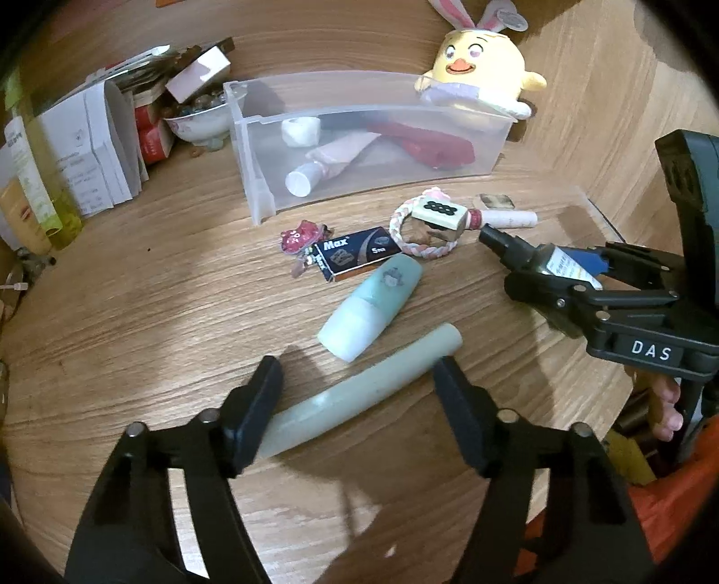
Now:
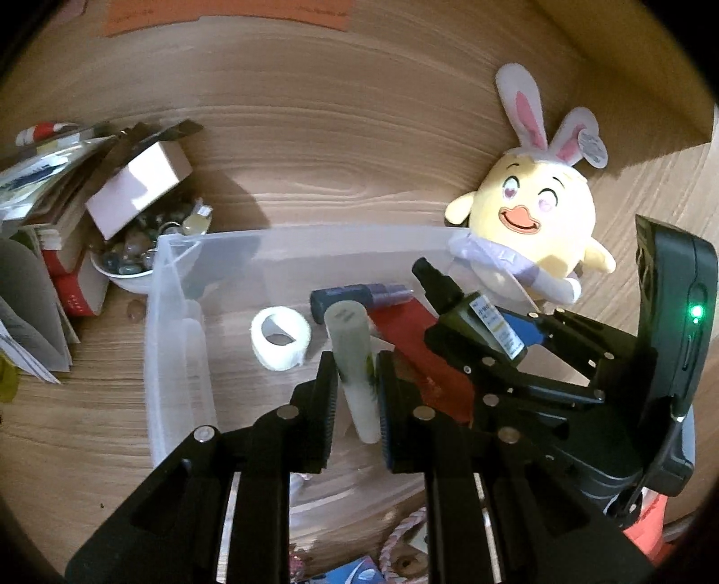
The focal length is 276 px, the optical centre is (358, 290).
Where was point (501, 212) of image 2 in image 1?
[447, 67]
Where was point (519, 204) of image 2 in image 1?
[457, 59]
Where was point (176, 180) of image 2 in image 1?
[232, 62]
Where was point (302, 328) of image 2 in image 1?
[317, 118]
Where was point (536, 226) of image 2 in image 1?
[472, 67]
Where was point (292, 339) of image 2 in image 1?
[312, 126]
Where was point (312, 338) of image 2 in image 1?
[326, 137]
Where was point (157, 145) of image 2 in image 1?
[219, 46]
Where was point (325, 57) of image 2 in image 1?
out of view
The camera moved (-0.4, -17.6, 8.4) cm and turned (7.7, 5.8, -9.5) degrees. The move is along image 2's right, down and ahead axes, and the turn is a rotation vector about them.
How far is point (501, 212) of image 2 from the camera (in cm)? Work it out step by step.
Same point in image 1: (447, 67)
Lens distortion: too large to triangulate
Depth by eye ≈ 25.7 cm
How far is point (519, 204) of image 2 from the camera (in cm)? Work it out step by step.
Same point in image 1: (457, 59)
Lens distortion: too large to triangulate
Depth by eye ≈ 24.1 cm
